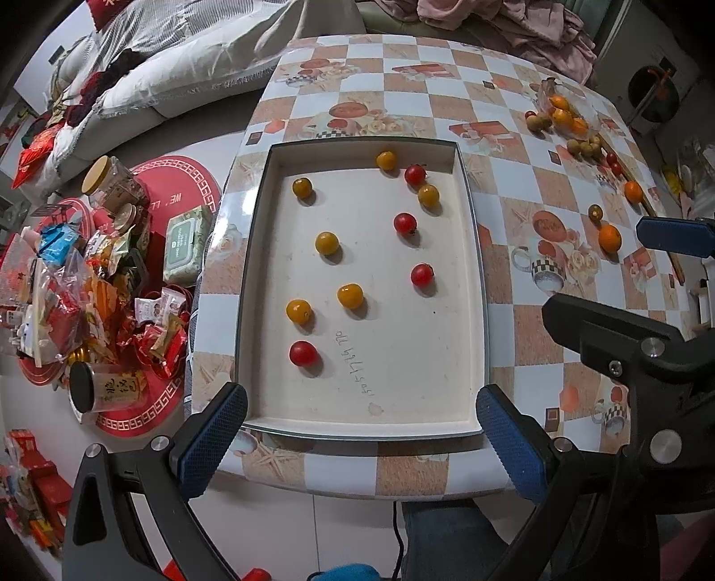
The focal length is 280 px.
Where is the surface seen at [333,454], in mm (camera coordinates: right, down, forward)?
(-24, 134, 221)

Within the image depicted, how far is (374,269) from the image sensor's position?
0.254m

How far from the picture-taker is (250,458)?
22.3 centimetres

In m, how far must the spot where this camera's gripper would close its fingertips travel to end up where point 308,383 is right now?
0.119

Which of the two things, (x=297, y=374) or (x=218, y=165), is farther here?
(x=218, y=165)

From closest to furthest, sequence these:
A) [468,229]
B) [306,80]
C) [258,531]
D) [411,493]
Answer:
[411,493] → [468,229] → [306,80] → [258,531]

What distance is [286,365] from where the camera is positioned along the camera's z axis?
23.9 centimetres

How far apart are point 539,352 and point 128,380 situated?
672mm

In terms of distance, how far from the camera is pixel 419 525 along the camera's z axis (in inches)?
10.73

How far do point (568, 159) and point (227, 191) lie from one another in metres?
0.482

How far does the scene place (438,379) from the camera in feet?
0.757

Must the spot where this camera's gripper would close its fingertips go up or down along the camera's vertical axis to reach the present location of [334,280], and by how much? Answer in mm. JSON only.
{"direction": "up", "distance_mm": 57}

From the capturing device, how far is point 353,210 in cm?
27.0

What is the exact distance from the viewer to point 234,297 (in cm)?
26.1

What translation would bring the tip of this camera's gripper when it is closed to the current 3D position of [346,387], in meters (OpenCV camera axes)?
(-0.012, 0.037, 0.102)

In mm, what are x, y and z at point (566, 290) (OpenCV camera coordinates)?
(230, -17, 245)

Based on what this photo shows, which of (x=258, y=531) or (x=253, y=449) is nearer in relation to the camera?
(x=253, y=449)

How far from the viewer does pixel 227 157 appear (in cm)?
96.4

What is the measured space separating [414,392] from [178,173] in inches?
29.18

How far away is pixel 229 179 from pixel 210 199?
0.288 metres

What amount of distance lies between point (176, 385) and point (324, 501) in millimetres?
601

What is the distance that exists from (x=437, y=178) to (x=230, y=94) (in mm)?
1156

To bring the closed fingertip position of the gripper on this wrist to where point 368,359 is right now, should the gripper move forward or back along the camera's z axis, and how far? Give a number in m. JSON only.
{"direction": "forward", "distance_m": 0.106}

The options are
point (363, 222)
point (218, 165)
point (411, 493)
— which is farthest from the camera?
point (218, 165)

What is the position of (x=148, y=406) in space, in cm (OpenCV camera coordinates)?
(-45.3, 21.5, 43.1)

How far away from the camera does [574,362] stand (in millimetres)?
229

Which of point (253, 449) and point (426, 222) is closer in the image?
point (253, 449)
